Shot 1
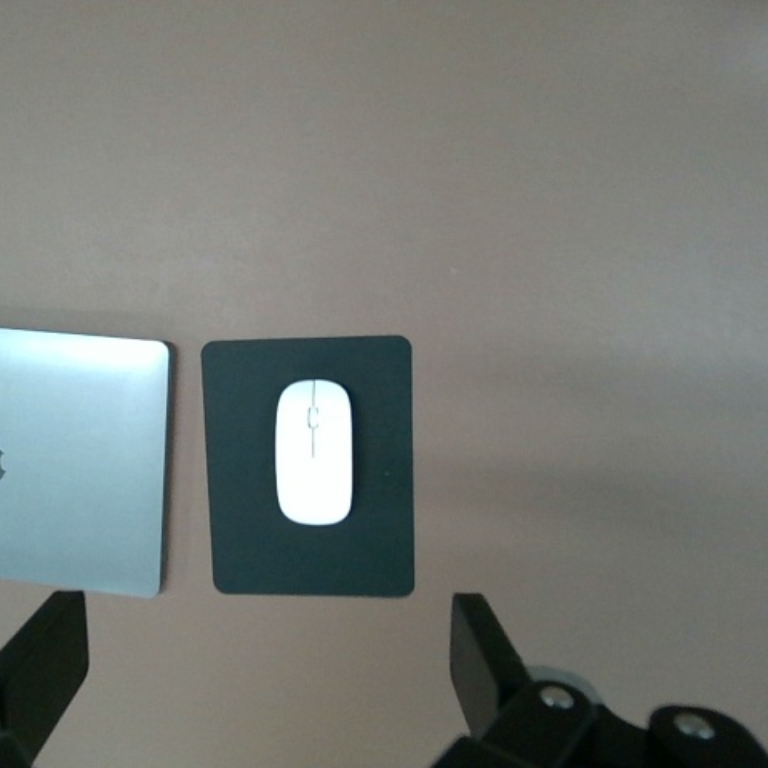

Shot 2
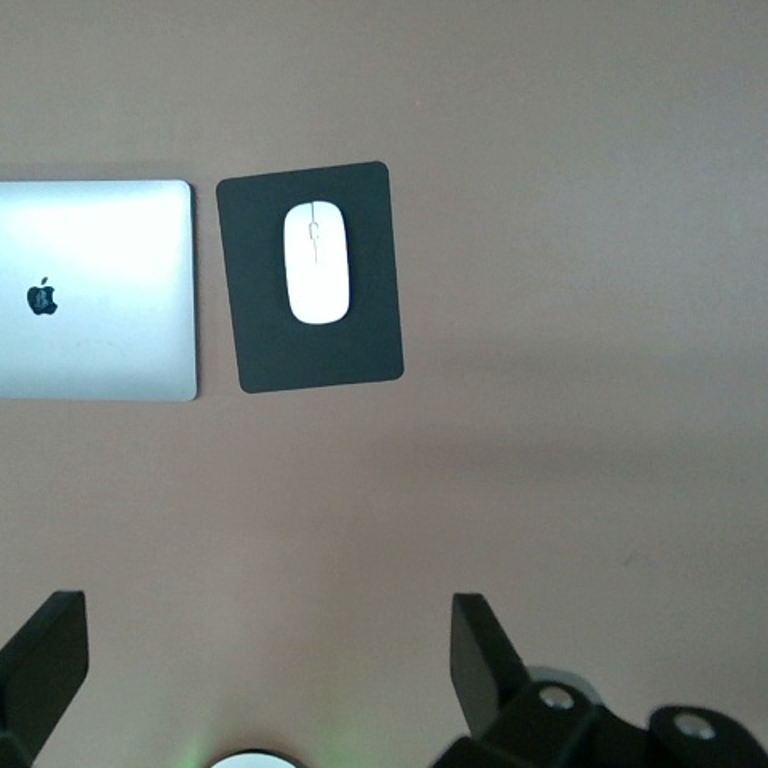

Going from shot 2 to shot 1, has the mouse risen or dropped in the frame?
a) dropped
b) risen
a

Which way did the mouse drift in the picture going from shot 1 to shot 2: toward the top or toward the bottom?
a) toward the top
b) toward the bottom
a

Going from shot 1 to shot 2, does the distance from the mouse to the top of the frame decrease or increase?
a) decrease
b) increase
a

